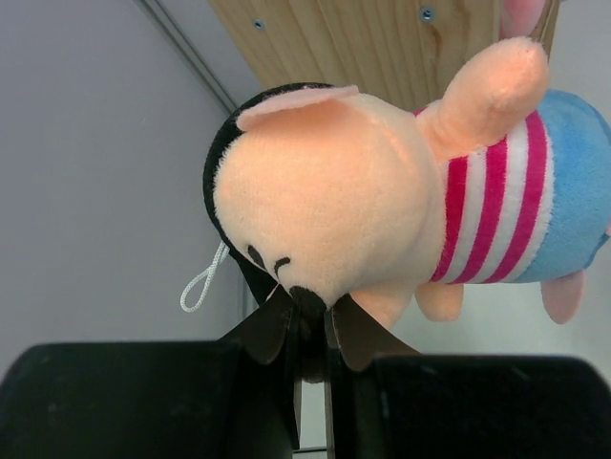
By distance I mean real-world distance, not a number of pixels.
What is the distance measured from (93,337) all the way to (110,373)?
465 millimetres

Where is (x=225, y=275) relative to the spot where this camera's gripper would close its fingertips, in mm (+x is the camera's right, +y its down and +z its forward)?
(-161, 67, 557)

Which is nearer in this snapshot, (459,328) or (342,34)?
(342,34)

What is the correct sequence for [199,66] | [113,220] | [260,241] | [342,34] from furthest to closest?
[199,66]
[113,220]
[342,34]
[260,241]

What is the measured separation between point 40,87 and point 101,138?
0.09 meters

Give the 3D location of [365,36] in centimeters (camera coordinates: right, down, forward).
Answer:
(3.7, -12.9, 24.8)

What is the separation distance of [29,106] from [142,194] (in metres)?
0.18

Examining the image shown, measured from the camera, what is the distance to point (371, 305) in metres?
0.14

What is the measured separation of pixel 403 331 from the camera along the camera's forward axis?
55.1 cm

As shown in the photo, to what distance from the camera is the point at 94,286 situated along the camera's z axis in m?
0.44

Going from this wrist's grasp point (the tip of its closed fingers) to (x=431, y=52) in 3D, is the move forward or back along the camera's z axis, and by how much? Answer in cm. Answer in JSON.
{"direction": "forward", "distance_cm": 8.8}

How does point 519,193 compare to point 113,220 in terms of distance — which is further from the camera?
point 113,220

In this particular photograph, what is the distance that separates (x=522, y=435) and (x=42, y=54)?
0.59 metres

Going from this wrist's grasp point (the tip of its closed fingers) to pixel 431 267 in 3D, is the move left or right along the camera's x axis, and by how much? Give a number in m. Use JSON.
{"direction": "right", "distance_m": 0.043}

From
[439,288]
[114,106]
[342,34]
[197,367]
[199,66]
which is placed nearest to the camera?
[197,367]

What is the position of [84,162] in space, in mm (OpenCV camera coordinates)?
(-288, -87, 471)

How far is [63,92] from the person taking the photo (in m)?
0.46

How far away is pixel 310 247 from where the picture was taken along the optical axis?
100 mm

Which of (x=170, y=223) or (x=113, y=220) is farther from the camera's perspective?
(x=170, y=223)

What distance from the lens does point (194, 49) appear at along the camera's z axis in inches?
30.27

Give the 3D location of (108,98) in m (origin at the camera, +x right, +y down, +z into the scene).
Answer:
(-0.293, -0.190, 0.535)

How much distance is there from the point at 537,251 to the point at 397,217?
62mm

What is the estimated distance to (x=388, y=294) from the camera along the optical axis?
14.2cm

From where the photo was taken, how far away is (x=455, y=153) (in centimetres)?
12.0

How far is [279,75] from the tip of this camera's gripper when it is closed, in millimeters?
235

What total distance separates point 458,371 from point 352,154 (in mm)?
74

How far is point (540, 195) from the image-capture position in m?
0.12
